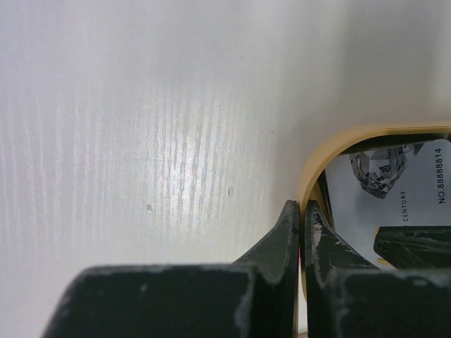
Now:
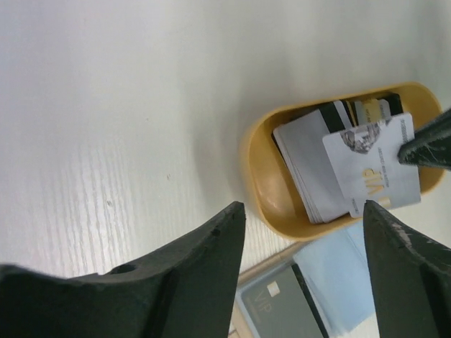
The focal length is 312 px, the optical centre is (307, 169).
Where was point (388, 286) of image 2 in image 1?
on the gripper
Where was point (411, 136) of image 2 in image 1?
moved
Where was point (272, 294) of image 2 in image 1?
out of view
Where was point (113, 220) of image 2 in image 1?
[148, 231]
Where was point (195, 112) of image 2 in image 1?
[285, 109]
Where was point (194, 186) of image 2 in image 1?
[259, 212]
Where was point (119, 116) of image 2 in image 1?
[181, 95]
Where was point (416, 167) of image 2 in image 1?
moved
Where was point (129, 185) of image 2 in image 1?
[176, 192]
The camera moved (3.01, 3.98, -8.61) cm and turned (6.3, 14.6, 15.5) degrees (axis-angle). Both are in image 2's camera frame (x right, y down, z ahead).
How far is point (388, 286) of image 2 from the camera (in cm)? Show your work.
Match in image 1: it moves with the camera, so can't triangulate
Depth ≈ 10.1 cm
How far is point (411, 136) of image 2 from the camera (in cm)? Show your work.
Match in image 1: it moved, so can't triangulate
Depth ≈ 18.6 cm
